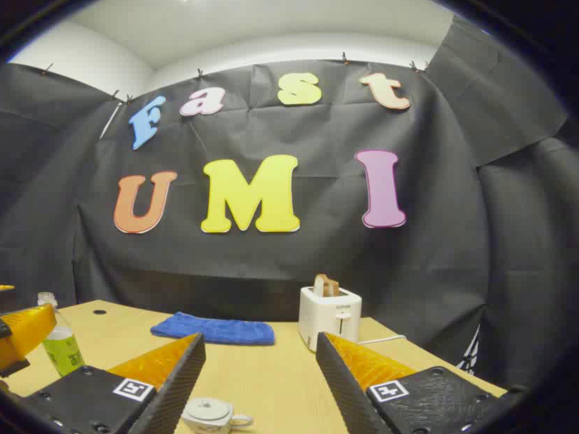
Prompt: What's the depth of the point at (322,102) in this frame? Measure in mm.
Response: 849 millimetres

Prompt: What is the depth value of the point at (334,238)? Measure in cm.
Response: 70.6 centimetres

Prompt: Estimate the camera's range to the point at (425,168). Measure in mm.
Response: 701 millimetres

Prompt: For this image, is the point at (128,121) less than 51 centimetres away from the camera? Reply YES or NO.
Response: NO

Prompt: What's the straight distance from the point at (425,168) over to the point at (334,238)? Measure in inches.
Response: 18.1 inches

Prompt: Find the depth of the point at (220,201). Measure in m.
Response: 0.771 metres

